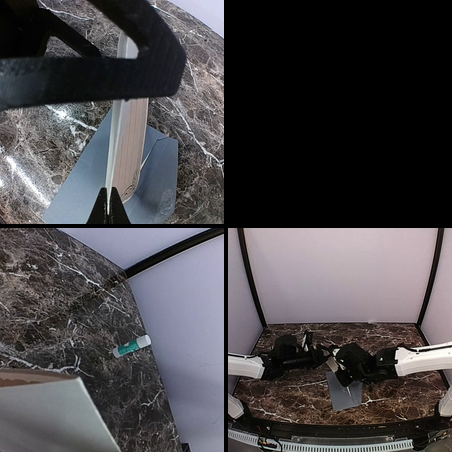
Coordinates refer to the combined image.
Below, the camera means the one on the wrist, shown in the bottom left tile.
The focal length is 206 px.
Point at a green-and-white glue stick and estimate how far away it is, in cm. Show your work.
Position in the image: (132, 346)
Edges: (113, 354), (150, 338)
Size in the image = √((150 - 113)² + (354 - 338)²) = 40 px
True size ≈ 9.4 cm
Distance from the camera = focal length × true size / size in the image = 206 × 9.4 / 40 = 48.4 cm
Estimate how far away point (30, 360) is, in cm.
27.3
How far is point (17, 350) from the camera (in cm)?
25.7
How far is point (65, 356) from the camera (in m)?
0.337
